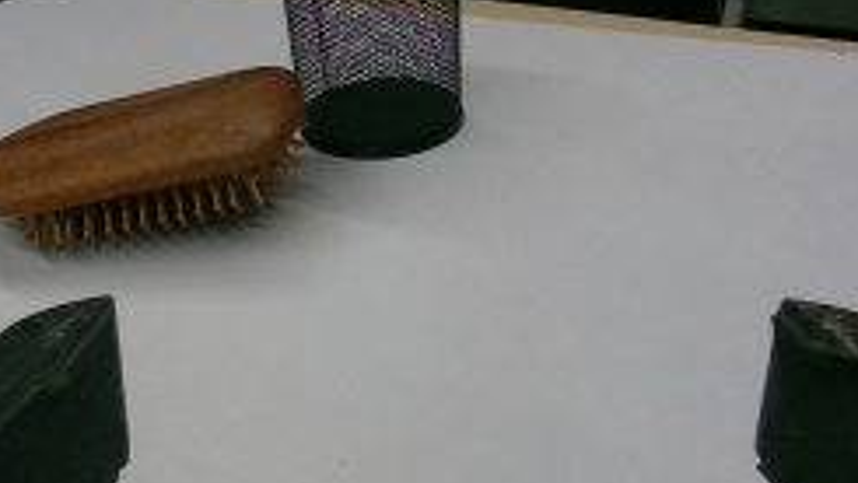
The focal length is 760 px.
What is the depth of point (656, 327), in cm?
24.6
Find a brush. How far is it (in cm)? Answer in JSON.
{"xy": [131, 138], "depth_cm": 29.5}
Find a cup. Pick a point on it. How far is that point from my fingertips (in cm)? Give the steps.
Where the fingertips would meet: pixel (433, 330), depth ≈ 11.2 cm
Cup: pixel (376, 26), depth ≈ 31.8 cm
Forward = object depth - fingertip depth = 31.8 - 11.2 = 20.6 cm
Right of the fingertips ≈ -0.8 cm
Down from the fingertips ≈ -11.5 cm
Total distance = sqrt(forward^2 + right^2 + down^2) = sqrt(20.6^2 + (-0.8)^2 + (-11.5)^2) = 23.6 cm
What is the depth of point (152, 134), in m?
0.294
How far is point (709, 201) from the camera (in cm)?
30.3
